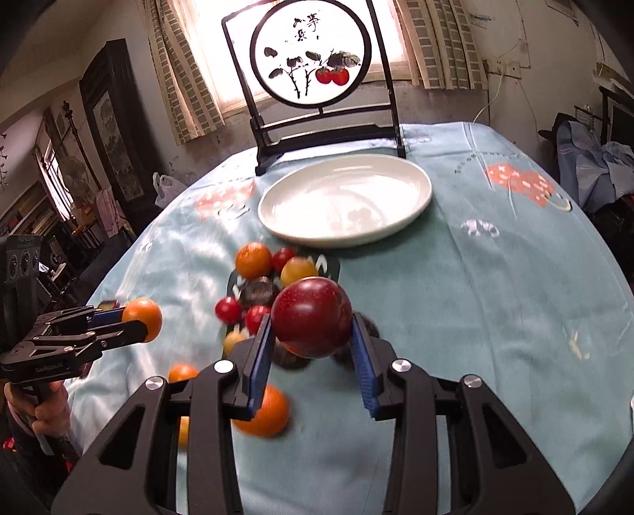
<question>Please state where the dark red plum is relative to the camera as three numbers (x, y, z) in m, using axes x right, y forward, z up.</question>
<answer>(-0.001, 0.097, -0.026)</answer>
